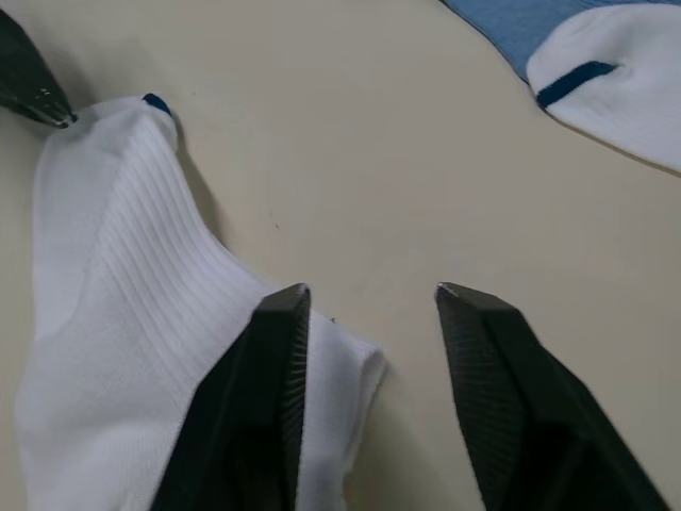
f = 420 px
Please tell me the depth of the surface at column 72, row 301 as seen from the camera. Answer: Maybe 5.5in.
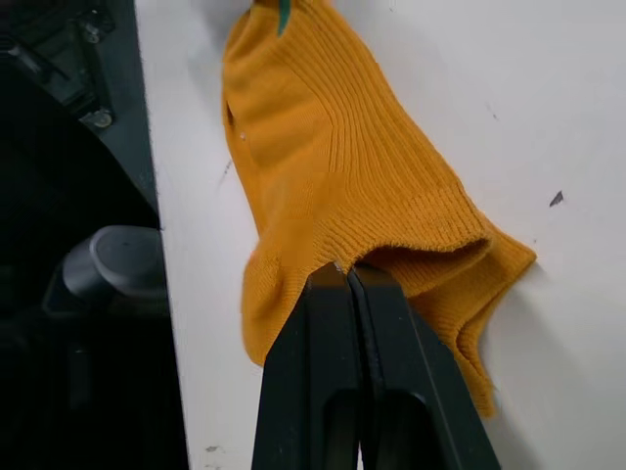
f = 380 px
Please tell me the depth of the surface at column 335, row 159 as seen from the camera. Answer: Maybe 5.6in.
